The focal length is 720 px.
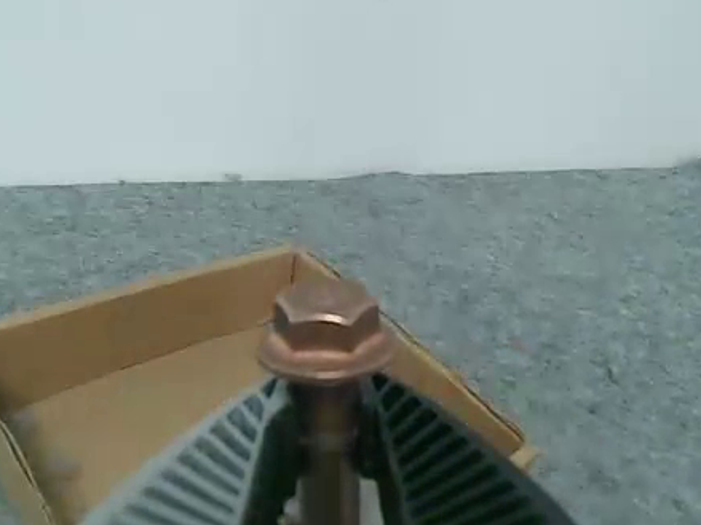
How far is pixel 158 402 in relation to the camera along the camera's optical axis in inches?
11.29

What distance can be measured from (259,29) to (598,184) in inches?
10.75

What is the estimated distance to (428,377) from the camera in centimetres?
30.9

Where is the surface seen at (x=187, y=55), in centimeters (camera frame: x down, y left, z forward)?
(-12.0, 9.4, 42.5)

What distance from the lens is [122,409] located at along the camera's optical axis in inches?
11.09

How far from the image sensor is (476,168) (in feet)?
1.878

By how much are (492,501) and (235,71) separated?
1.296 ft

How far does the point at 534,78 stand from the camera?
1.788 feet

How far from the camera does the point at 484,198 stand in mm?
485

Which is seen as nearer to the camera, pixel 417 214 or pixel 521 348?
pixel 521 348

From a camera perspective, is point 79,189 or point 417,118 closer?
point 79,189

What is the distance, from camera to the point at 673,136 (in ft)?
2.155

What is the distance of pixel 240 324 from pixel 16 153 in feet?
0.598

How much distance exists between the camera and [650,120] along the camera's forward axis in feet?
2.066

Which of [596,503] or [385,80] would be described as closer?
[596,503]

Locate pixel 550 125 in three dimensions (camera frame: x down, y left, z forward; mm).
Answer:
(-112, -163, 581)

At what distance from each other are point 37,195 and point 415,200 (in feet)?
0.724

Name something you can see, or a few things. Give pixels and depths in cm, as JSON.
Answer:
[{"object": "copper bolt", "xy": [324, 351], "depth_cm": 10.4}]
